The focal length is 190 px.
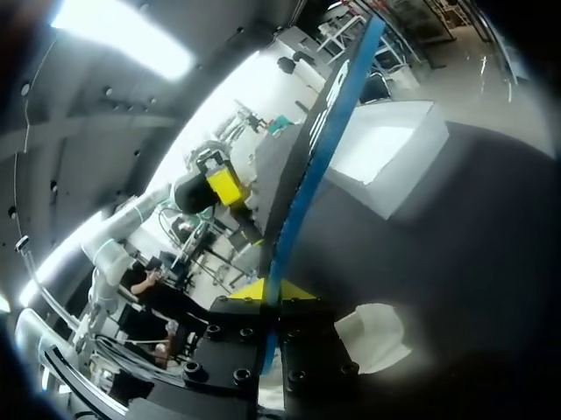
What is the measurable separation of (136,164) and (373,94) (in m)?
5.25

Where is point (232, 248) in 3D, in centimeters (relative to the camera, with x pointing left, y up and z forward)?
(52.7, -46.3, 225.6)

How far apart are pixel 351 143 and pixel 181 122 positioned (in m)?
4.67

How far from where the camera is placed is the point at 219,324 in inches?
2.69

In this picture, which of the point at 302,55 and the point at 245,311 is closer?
the point at 245,311

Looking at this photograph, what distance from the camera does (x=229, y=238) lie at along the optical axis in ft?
7.08

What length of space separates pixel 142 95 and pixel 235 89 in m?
2.30

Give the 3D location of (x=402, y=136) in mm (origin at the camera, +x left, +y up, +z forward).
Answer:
(-253, 150, 279)

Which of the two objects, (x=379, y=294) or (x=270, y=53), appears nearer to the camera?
(x=379, y=294)

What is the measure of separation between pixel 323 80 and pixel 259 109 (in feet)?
6.37

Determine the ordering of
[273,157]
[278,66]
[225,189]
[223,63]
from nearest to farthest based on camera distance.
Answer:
[225,189]
[273,157]
[223,63]
[278,66]

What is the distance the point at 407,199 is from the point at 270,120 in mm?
4713

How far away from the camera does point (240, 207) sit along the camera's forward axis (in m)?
0.30

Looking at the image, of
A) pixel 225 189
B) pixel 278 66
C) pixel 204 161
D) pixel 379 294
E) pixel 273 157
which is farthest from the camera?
pixel 278 66

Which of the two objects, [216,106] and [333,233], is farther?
[216,106]

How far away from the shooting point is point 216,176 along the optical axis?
0.19m

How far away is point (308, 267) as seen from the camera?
1.415ft

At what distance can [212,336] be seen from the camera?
0.202ft

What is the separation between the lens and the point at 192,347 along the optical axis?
1666 millimetres

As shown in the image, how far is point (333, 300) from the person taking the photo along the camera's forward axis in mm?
311

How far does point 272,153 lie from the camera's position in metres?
1.85

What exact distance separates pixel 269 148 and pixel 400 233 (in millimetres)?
2165

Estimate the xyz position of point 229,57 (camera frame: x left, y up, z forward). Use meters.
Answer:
(1.132, 3.854, 3.302)
